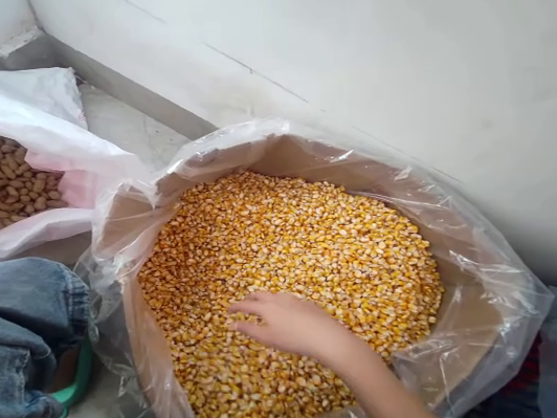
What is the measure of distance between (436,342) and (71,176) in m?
0.588

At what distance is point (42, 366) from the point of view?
241mm

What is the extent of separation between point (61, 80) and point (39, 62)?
0.294 feet

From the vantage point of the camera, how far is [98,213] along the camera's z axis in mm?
327

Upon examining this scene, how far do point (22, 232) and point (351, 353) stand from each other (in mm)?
415

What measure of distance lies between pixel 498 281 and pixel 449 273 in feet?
0.230

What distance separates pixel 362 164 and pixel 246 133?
169mm

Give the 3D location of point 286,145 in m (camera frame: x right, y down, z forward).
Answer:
(0.007, -0.110, 0.433)

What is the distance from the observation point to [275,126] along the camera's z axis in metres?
0.423

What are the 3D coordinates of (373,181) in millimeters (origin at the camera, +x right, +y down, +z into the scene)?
(132, -55, 518)

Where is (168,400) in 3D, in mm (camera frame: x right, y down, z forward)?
(-108, 246, 307)

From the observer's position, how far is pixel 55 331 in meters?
0.321

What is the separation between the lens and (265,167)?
53.2 centimetres

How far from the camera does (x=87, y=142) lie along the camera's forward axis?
1.233ft

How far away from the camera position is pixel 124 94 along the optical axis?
0.653m

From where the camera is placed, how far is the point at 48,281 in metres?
0.338

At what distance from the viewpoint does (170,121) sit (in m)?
0.680
